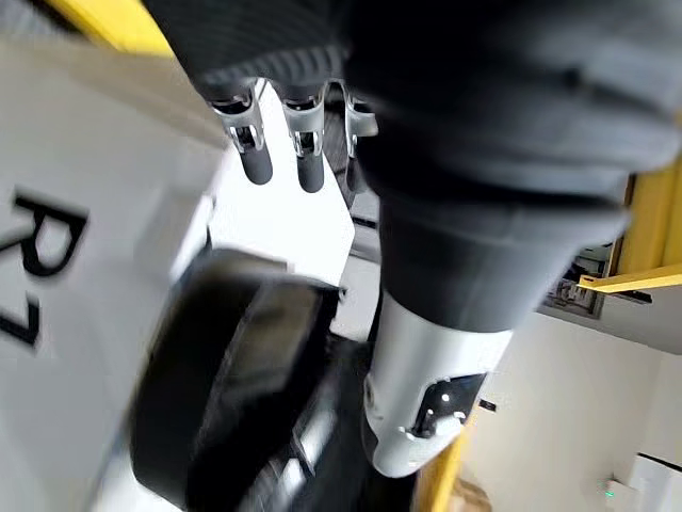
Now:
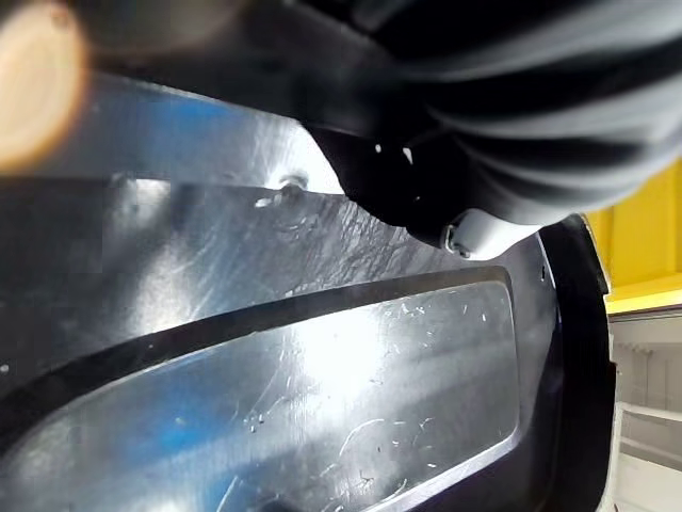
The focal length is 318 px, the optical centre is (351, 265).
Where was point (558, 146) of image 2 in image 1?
on the gripper
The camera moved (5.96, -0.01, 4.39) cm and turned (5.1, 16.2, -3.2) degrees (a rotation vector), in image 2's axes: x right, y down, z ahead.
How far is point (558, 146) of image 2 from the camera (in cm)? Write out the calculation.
Same point in image 1: it moves with the camera, so can't triangulate
Depth ≈ 7.1 cm
